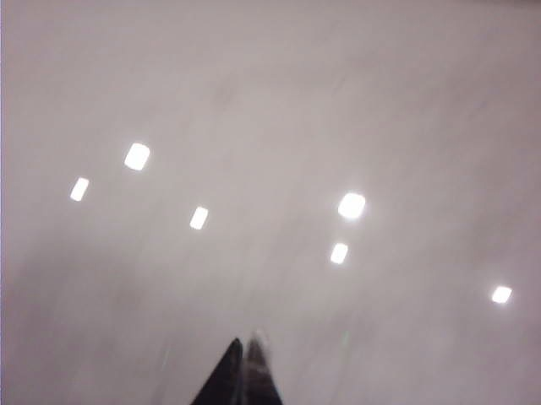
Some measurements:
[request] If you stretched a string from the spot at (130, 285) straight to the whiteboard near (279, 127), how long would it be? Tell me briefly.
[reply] approx 176 millimeters
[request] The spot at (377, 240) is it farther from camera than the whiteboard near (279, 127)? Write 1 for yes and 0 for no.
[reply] 0
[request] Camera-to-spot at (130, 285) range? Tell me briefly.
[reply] The spot at (130, 285) sits about 290 millimeters away.
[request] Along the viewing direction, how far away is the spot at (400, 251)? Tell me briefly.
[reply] Somewhere near 286 millimeters.
